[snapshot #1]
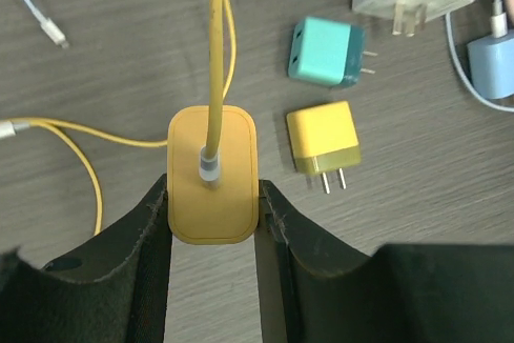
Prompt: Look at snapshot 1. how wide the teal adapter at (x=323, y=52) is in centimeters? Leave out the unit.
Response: 4.9

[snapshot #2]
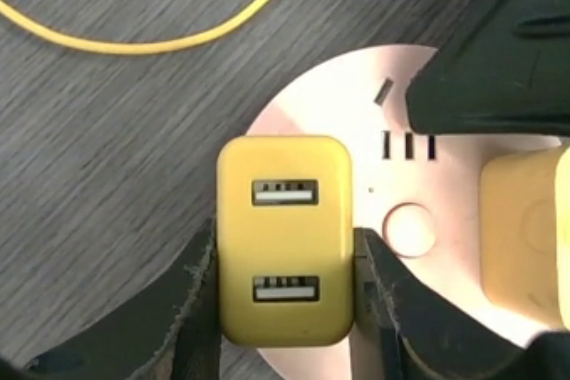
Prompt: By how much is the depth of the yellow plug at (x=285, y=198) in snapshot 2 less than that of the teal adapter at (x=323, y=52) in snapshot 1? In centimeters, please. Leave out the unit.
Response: 14.8

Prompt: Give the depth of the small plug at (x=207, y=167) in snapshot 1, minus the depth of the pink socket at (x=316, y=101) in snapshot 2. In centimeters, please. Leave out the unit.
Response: -6.1

